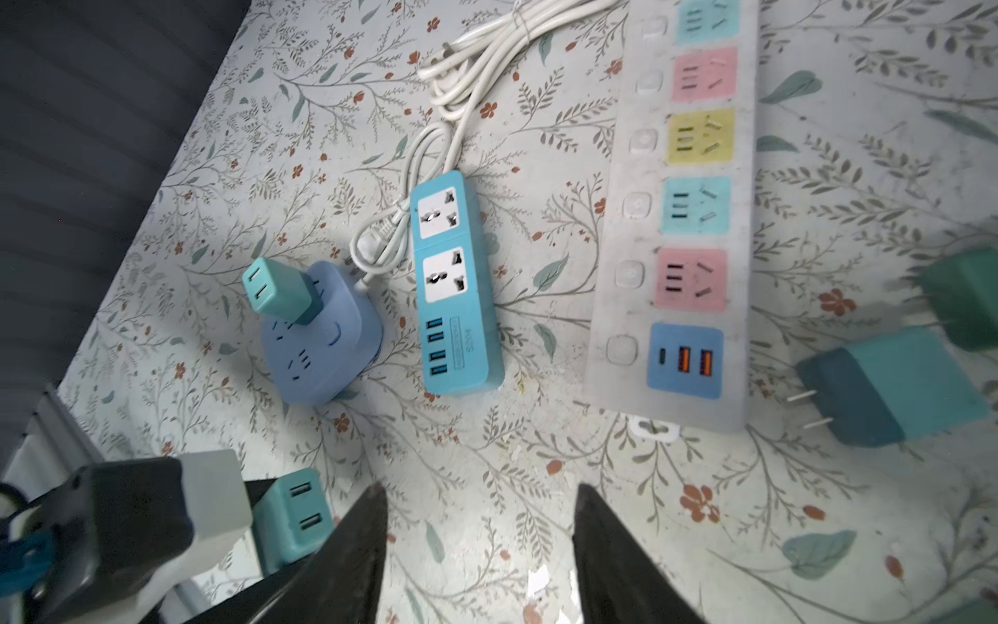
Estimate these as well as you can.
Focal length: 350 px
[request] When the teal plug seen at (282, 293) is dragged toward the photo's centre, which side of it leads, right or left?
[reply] right
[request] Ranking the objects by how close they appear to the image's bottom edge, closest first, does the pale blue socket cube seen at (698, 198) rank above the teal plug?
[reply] no
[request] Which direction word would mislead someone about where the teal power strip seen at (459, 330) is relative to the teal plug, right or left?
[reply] left
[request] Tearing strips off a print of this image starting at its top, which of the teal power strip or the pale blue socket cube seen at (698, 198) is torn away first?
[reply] the pale blue socket cube
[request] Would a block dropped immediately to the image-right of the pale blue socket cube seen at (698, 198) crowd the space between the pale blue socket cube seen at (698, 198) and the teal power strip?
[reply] no
